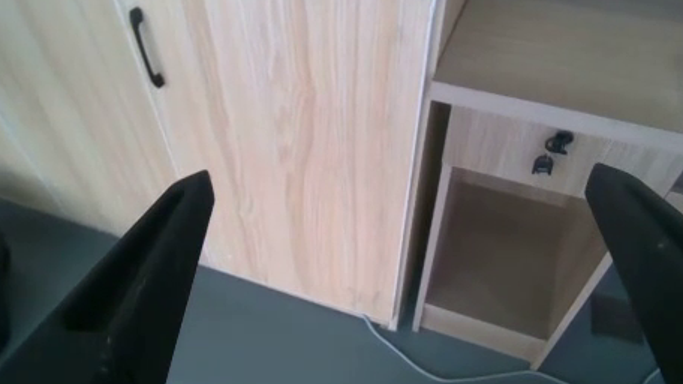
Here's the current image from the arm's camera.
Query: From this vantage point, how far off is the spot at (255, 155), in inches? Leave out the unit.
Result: 32.4
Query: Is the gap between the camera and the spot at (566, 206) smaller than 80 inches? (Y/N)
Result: Y
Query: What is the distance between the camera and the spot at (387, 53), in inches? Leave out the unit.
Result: 24.1
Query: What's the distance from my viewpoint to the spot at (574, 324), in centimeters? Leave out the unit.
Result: 113.0
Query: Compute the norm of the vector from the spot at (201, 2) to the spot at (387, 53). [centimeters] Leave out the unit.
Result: 25.1
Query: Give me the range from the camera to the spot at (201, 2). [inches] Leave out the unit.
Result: 25.5
